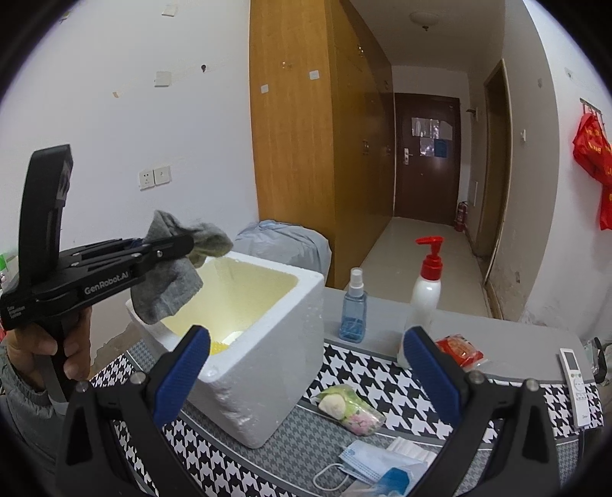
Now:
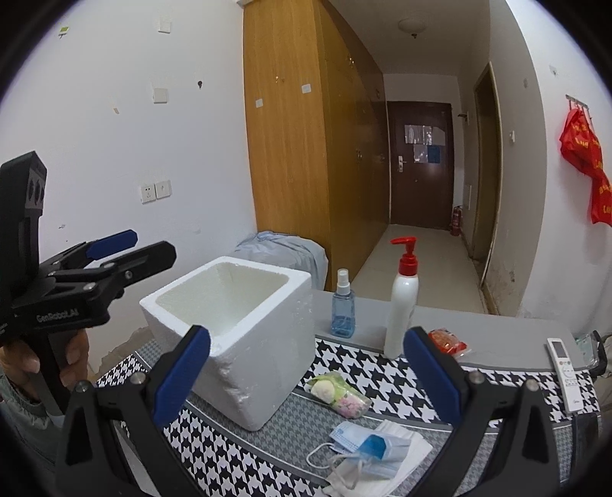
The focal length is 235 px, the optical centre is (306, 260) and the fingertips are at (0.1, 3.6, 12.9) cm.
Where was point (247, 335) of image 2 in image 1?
[253, 351]
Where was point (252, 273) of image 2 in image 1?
[256, 271]
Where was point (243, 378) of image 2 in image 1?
[244, 400]
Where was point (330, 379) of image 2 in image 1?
[341, 393]
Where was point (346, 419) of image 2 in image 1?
[356, 436]
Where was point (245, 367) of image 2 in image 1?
[248, 388]
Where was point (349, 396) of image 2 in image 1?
[361, 413]
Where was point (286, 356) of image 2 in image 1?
[293, 367]
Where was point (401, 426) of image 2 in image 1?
[414, 444]
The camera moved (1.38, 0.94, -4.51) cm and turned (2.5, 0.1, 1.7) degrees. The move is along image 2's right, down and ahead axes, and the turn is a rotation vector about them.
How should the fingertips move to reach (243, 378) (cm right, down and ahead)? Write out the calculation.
Match in image 1: (244, 400)
Lens distortion: too large to triangulate
Estimated depth ≈ 20.7 cm
Right of the camera ≈ -6.3 cm
Down from the camera ≈ 11.8 cm
Offset = (right, down, depth) - fingertips = (-6.3, 11.8, 20.7) - (0.1, 3.6, 12.9) = (-6.4, 8.2, 7.8) cm
Would the fingertips close on that exact spot? no
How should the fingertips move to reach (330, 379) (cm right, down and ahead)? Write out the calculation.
Match in image 1: (341, 393)
Lens distortion: too large to triangulate
Estimated depth ≈ 28.7 cm
Right of the camera ≈ 3.3 cm
Down from the camera ≈ 16.2 cm
Offset = (right, down, depth) - fingertips = (3.3, 16.2, 28.7) - (0.1, 3.6, 12.9) = (3.2, 12.6, 15.8) cm
Would the fingertips close on that exact spot? no
